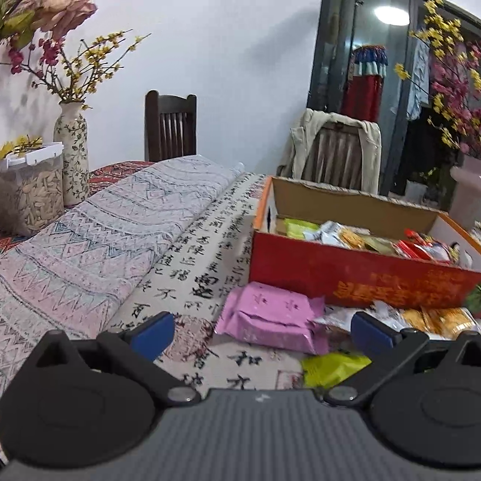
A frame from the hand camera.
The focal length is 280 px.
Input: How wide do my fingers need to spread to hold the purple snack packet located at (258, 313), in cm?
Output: Something like 8.4 cm.
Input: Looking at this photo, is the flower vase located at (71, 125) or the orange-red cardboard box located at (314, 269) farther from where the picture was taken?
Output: The flower vase is more distant.
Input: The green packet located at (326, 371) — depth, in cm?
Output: 17.0 cm.
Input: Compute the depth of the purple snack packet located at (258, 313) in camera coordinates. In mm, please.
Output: It's about 227 mm away.
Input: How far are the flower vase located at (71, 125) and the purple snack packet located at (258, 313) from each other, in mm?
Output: Approximately 448 mm.
